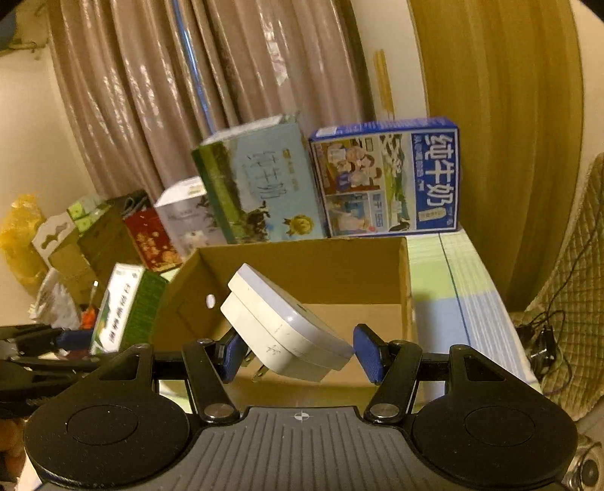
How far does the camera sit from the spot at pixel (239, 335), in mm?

122

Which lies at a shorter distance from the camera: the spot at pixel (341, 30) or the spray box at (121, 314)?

spray box at (121, 314)

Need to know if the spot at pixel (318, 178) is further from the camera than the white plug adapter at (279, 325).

yes

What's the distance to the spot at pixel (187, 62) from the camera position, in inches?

41.7

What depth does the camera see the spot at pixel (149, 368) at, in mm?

71

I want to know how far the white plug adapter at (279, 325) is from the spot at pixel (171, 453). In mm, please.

74

